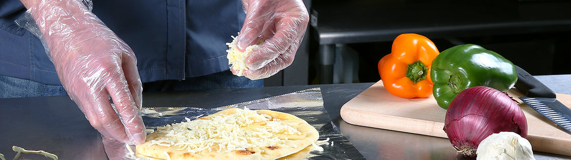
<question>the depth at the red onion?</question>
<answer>Relative to the camera, the red onion sits at a depth of 92 centimetres.</answer>
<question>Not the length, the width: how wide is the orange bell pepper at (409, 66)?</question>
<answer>The orange bell pepper at (409, 66) measures 9 centimetres across.</answer>
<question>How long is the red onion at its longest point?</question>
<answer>The estimate for the length of the red onion is 9 centimetres.</answer>
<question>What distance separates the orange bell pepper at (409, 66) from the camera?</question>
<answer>The orange bell pepper at (409, 66) sits 118 centimetres from the camera.</answer>
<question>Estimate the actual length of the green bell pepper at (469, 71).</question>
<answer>Along its longest axis, the green bell pepper at (469, 71) measures 11 centimetres.</answer>
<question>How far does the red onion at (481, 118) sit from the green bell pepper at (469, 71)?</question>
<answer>The real-world distance between the green bell pepper at (469, 71) and the red onion at (481, 118) is approximately 16 centimetres.</answer>
